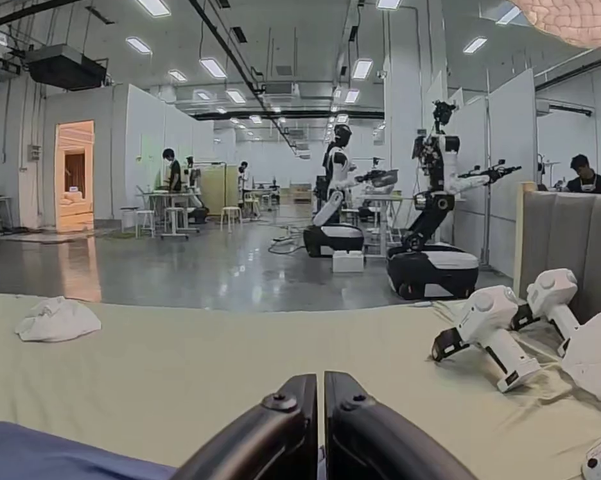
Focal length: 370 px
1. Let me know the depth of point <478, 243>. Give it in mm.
3500 mm
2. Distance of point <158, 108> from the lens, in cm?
713.0 cm
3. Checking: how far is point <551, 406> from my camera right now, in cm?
49.0 cm
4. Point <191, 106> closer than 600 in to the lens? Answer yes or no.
Yes
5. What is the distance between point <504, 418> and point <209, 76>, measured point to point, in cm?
824.7 cm
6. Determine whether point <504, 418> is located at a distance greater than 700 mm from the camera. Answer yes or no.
No
